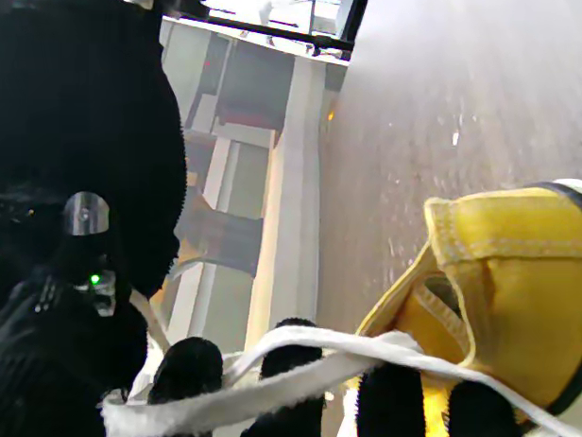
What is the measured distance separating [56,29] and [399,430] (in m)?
0.12

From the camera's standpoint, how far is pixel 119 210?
13.2cm

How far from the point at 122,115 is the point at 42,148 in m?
0.02

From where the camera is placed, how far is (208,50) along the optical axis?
101.5cm

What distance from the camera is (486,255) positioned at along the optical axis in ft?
0.39

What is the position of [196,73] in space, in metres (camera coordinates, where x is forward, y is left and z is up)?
(0.967, 0.179, 0.272)

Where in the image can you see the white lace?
[271, 391]

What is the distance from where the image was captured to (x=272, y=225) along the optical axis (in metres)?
0.76

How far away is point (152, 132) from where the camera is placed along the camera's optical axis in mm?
134

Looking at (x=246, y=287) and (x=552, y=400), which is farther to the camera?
(x=246, y=287)

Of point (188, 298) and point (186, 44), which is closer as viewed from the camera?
point (188, 298)

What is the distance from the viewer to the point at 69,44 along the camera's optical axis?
12.2 centimetres

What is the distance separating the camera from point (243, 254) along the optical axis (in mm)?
720

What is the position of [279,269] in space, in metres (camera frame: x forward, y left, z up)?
(0.710, 0.018, -0.070)

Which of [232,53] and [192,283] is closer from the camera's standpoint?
[192,283]

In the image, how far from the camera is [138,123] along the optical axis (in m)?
0.13

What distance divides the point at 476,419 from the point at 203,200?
691 millimetres
